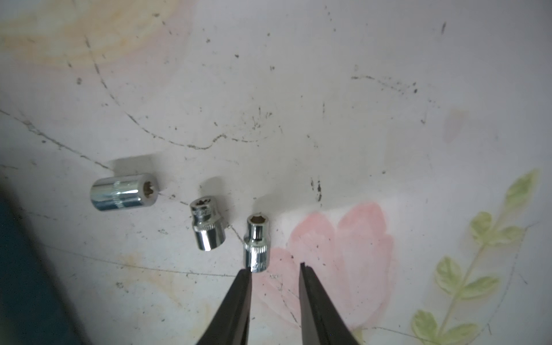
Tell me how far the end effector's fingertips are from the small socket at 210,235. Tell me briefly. approx 4.2cm
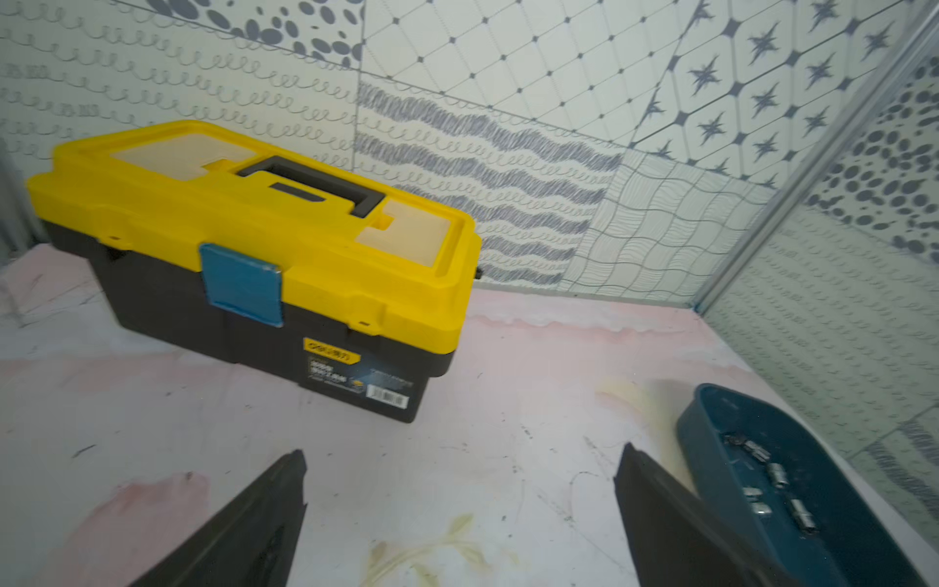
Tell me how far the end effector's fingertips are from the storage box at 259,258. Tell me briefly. approx 25.2cm
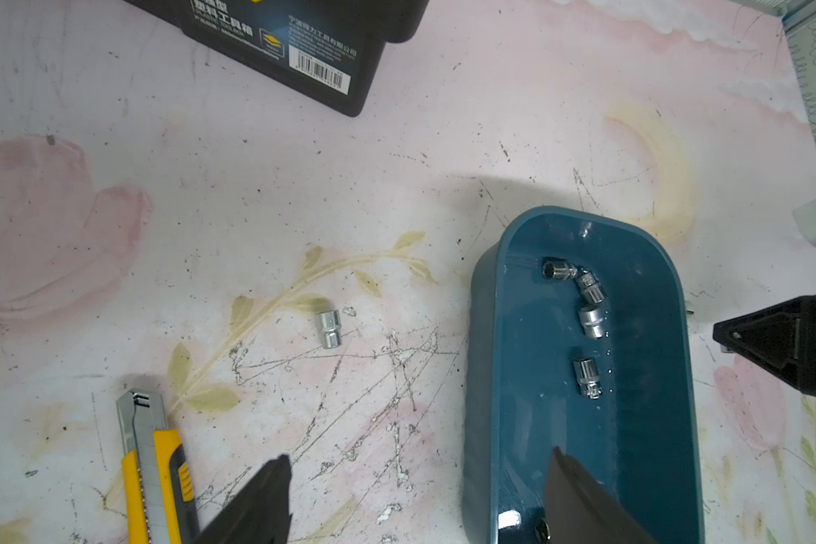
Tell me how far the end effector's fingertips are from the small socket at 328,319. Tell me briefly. approx 16.0cm
